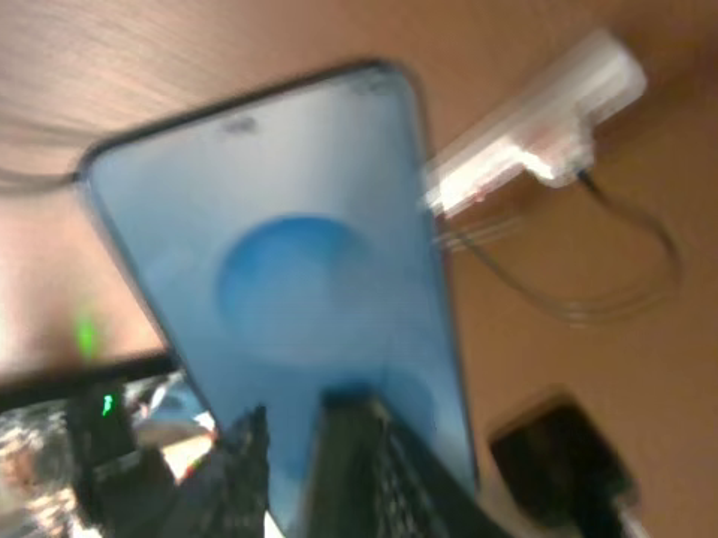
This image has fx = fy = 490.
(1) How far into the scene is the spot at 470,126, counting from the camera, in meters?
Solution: 0.41 meters
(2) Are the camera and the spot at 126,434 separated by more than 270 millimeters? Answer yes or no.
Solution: yes
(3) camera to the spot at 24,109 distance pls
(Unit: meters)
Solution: 0.18 meters
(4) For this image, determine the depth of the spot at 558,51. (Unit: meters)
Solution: 0.37 meters
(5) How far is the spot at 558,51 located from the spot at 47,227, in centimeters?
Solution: 36 centimeters
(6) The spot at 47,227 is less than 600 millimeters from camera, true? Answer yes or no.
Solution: yes
